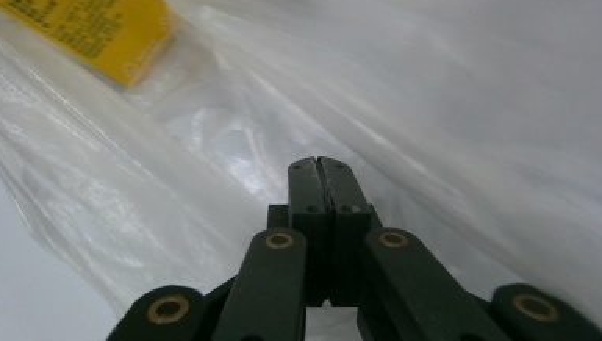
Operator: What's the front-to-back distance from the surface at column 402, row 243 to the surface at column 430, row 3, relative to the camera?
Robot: I'd say 1.8 inches.
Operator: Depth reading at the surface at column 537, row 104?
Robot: That's 4.3 inches.
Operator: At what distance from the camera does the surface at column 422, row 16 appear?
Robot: The camera is 4.8 inches from the surface at column 422, row 16.
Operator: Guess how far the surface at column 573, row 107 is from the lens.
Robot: 4.1 inches or so.
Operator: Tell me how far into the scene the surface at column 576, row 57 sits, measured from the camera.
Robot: That's 4.0 inches.
